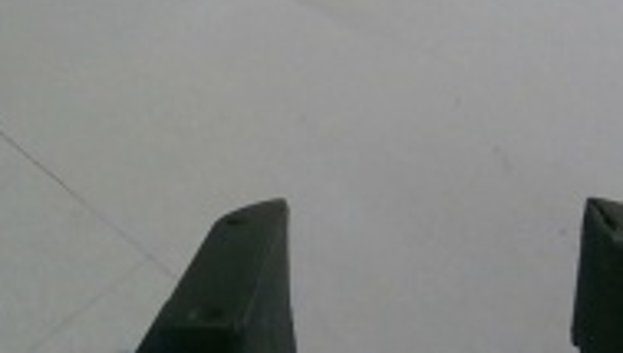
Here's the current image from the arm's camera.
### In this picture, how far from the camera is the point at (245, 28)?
9.5 in

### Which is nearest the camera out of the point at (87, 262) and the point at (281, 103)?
the point at (87, 262)

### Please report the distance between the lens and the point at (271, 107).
8.5 in

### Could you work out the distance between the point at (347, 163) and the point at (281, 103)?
1.2 in

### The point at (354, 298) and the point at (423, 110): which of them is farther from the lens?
the point at (423, 110)

